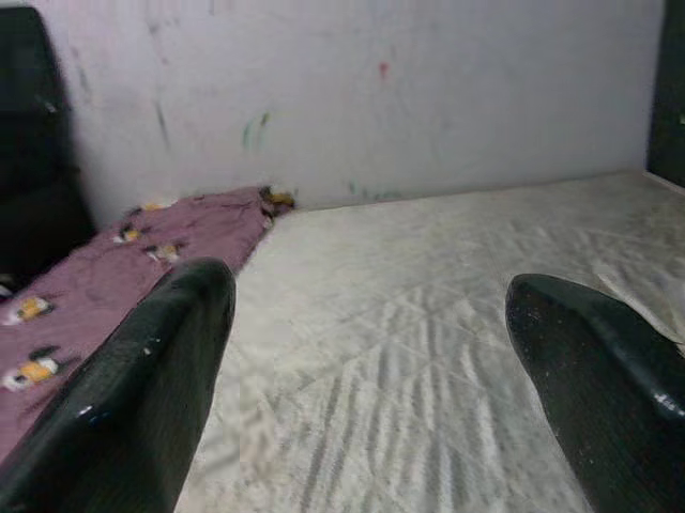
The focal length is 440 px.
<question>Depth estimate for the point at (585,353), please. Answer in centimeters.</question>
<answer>7.2 cm</answer>
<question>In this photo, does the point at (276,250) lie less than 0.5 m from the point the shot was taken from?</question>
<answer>no</answer>
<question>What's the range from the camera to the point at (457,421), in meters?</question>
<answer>0.539 m</answer>
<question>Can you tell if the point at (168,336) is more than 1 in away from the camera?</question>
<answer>yes</answer>
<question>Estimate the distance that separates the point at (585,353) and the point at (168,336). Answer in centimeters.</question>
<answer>6.8 cm</answer>
